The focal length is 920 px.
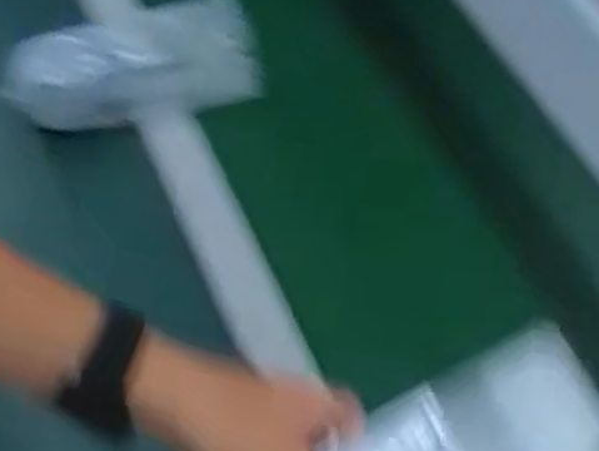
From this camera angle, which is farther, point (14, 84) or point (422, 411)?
point (14, 84)

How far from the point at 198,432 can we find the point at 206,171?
37.4 cm

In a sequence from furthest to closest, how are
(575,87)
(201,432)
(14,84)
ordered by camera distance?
(14,84)
(201,432)
(575,87)

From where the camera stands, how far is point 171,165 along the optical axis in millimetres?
787

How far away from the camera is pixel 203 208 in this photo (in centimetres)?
77.8

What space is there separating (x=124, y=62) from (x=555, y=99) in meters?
0.543

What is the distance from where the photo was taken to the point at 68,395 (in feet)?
1.490

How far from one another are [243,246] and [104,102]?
169 mm

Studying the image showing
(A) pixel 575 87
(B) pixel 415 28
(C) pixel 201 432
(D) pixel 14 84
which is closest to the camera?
(A) pixel 575 87

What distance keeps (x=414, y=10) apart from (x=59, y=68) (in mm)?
354

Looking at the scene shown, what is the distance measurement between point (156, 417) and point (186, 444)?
20mm

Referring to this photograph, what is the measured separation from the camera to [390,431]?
468 millimetres

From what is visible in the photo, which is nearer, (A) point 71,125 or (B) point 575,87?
(B) point 575,87

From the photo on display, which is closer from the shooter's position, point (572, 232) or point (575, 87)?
point (575, 87)

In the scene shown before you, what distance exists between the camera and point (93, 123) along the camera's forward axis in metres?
0.769

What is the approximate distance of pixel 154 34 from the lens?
0.777 m

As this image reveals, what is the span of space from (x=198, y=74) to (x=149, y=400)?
40.3 centimetres

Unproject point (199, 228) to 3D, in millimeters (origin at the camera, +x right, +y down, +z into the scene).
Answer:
(-85, 3, 776)

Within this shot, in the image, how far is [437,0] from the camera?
0.863 metres

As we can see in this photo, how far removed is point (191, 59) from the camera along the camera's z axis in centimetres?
78.2

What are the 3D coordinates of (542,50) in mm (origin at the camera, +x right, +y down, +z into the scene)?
(70, -50, 269)

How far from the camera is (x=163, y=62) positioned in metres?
0.774

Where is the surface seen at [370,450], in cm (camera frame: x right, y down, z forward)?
(3.5, 11.2, 46.4)
